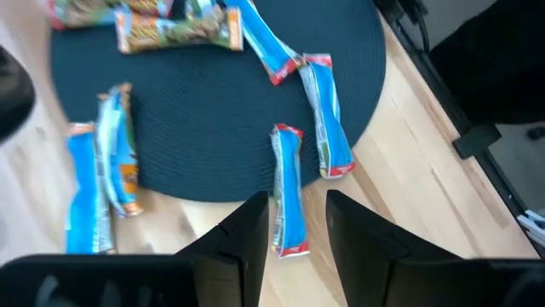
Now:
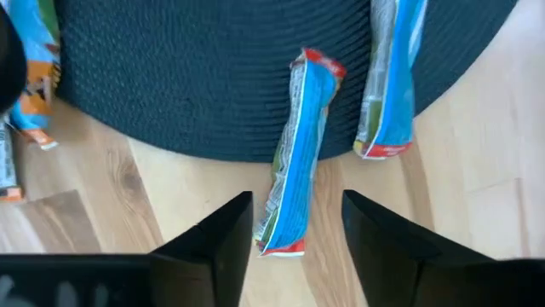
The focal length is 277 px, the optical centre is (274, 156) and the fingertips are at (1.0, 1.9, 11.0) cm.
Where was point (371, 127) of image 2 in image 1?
[326, 158]
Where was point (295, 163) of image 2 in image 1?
[287, 190]
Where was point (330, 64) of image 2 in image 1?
[293, 129]
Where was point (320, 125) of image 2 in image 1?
[296, 164]
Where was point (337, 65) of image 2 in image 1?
[297, 129]
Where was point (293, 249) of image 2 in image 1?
[300, 249]
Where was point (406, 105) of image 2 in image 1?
[342, 140]
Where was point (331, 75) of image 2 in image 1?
[295, 135]
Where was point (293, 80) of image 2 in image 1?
[273, 142]
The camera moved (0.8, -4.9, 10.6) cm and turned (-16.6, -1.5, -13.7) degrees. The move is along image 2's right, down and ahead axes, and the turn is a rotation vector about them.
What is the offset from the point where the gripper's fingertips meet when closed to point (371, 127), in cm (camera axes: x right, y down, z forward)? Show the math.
Match in image 1: (326, 158)
Lens distortion: small
Without the rotation = (326, 158) rotated by (16.6, 1.5, 13.7) degrees = (343, 90)
Disparity in y = 90 - 127 = -37 px
Pixels from centre = 90 - 156 = -66 px
Depth = (focal length × move down - pixels from centre × move ahead) / disparity = (277 × (-4.9) - (-66) × 10.6) / (-37) = (-1357.3 - (-699.6)) / (-37) = -657.7 / (-37) = 17.8 cm
Right of the camera = (x - centre x) × depth / focal length = (371 - 274) × 17.8 / 277 = 6.2 cm
Down from the camera = (y - centre y) × depth / focal length = (127 - 156) × 17.8 / 277 = -1.9 cm
Offset = (right, down, depth) - fingertips = (6.2, -1.9, 17.8) - (1.0, 1.9, 11.0) = (5.2, -3.8, 6.8) cm
Between the fingers? no
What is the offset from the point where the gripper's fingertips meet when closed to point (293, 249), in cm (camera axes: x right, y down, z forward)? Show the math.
Match in image 1: (300, 249)
Lens distortion: small
Without the rotation = (300, 249) rotated by (16.6, 1.5, 13.7) degrees = (293, 170)
Disparity in y = 170 - 249 = -79 px
Pixels from centre = 170 - 156 = 14 px
Depth = (focal length × move down - pixels from centre × move ahead) / disparity = (277 × (-4.9) - 14 × 10.6) / (-79) = (-1357.3 - 148.4) / (-79) = -1505.7 / (-79) = 19.1 cm
Right of the camera = (x - centre x) × depth / focal length = (293 - 274) × 19.1 / 277 = 1.3 cm
Down from the camera = (y - centre y) × depth / focal length = (249 - 156) × 19.1 / 277 = 6.4 cm
Offset = (right, down, depth) - fingertips = (1.3, 6.4, 19.1) - (1.0, 1.9, 11.0) = (0.3, 4.5, 8.1) cm
Between the fingers? no
